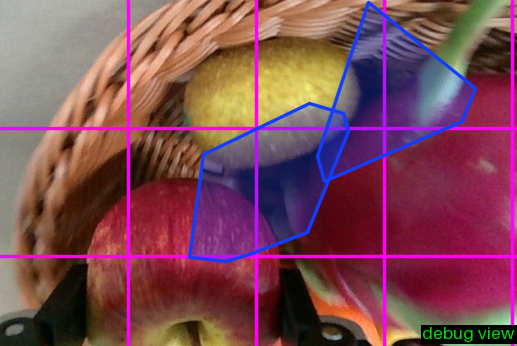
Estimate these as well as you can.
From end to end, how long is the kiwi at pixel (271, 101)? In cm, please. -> About 6.7 cm
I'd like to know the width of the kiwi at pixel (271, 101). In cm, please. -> About 4.4 cm
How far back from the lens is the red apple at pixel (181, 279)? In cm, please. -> About 13.0 cm
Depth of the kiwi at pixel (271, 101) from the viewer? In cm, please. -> About 15.0 cm
